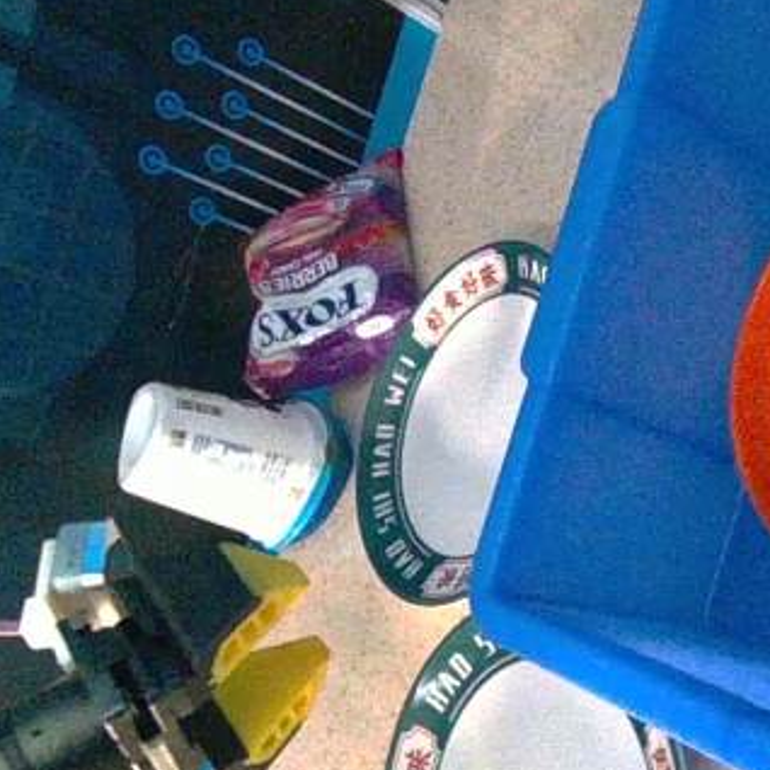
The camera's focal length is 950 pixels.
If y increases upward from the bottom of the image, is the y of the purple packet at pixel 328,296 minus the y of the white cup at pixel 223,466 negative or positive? Positive
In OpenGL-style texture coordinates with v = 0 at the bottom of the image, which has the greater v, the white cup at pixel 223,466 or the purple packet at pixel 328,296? The purple packet
